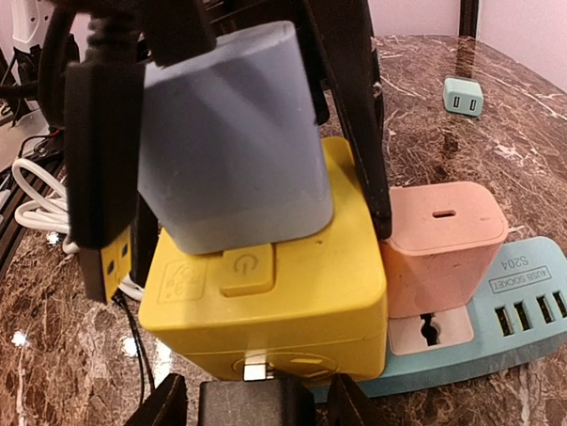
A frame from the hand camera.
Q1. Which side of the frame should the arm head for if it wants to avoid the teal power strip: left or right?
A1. left

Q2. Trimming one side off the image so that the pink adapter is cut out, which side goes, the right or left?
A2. right

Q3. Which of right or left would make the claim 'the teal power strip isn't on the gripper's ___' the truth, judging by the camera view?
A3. left

